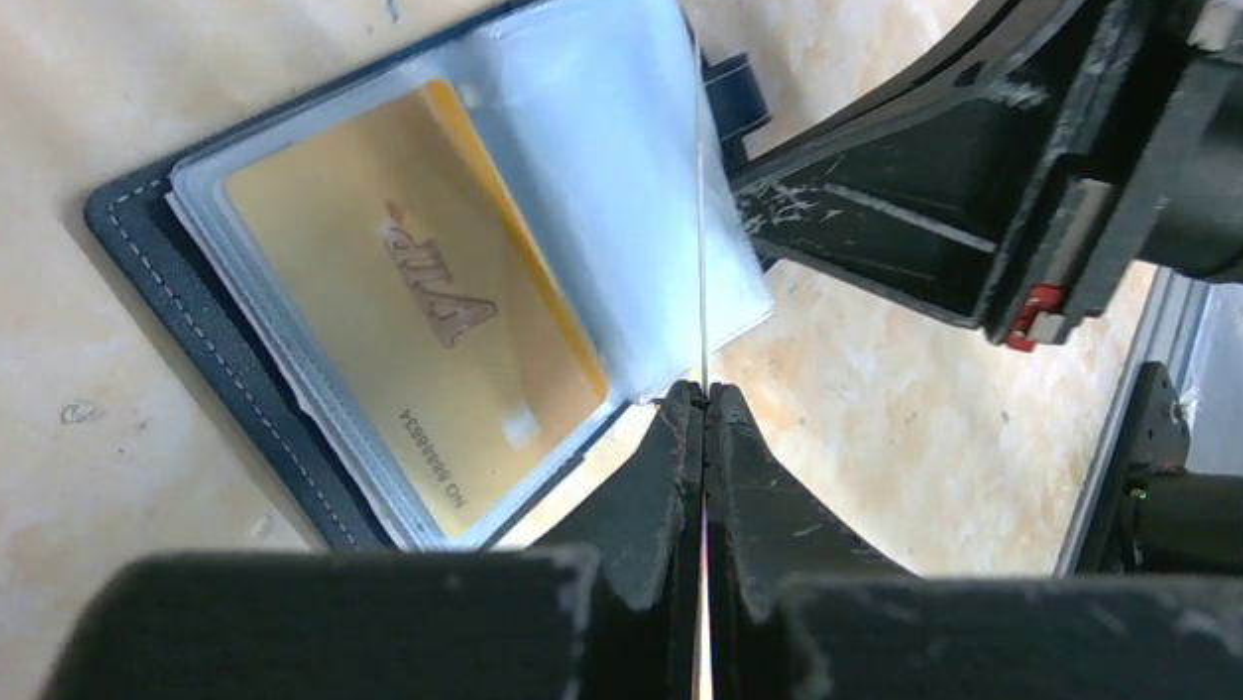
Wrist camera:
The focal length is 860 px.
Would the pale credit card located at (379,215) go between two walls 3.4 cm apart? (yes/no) no
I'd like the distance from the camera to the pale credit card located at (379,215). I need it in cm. ~18.5 cm
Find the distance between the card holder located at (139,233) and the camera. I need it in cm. ~15.2 cm
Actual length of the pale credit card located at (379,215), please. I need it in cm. ~8.8 cm
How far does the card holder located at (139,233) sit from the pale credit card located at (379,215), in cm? ~4.5 cm
